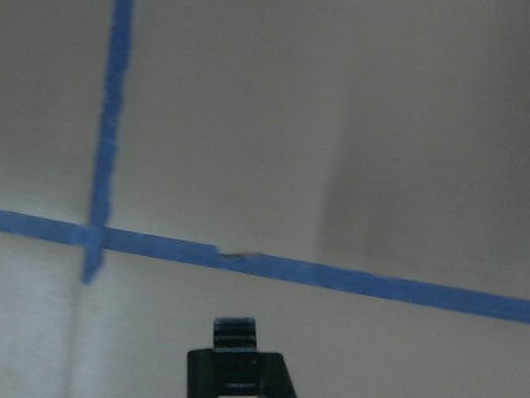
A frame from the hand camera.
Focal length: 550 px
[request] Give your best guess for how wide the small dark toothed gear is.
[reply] 13 millimetres.
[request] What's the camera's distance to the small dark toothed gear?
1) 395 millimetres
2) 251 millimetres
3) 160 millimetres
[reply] 3
